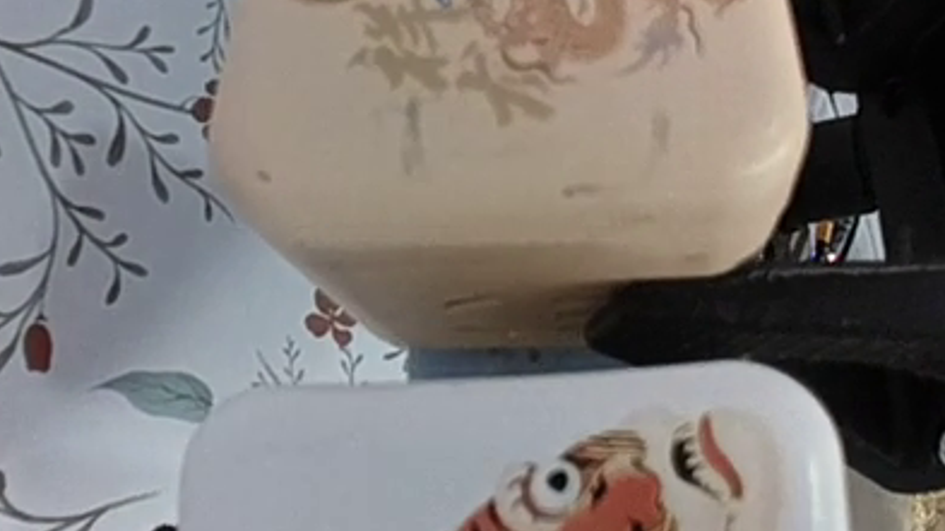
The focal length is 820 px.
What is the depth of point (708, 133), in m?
0.069
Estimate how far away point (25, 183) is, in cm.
16.0
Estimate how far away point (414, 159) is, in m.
0.073
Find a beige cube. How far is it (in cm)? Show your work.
Location: (510, 99)
Edge pixels: (220, 86), (795, 42)
Span in the image = √((795 - 220)² + (86 - 42)²) = 577 px
Actual span ≈ 5.6 cm
Depth = focal length · actual span / span in the image = 820 · 5.6 / 577 = 8.0 cm
